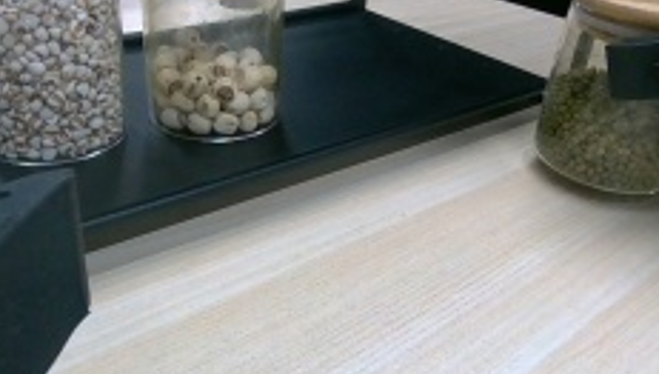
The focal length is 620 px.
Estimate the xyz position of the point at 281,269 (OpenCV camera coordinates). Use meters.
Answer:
(-0.018, 0.030, 0.230)

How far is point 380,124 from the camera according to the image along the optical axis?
0.335 m

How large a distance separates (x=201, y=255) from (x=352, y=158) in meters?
0.100

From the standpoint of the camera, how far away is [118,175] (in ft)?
0.876

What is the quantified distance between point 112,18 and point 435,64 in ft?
0.795

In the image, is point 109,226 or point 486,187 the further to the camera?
point 486,187

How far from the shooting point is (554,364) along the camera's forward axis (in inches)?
7.93

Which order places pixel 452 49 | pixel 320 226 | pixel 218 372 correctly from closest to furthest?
pixel 218 372 < pixel 320 226 < pixel 452 49

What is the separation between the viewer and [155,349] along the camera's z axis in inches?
7.51

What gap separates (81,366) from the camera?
18.2 centimetres

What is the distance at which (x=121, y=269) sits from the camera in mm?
221

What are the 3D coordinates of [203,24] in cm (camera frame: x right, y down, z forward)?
(-5.7, -7.5, 27.9)

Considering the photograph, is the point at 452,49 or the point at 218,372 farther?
the point at 452,49

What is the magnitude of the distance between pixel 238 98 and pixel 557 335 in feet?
0.574

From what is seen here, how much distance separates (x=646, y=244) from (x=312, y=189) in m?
0.147

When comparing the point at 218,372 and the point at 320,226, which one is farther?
the point at 320,226

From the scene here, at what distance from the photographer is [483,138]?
1.151ft

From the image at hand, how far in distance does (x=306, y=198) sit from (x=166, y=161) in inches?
2.59

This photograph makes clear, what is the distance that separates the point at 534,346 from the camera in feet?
0.681

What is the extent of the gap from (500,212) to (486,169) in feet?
0.131

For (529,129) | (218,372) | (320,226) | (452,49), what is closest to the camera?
(218,372)

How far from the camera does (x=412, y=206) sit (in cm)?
27.7

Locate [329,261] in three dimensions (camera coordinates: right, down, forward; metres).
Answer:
(0.000, 0.028, 0.237)
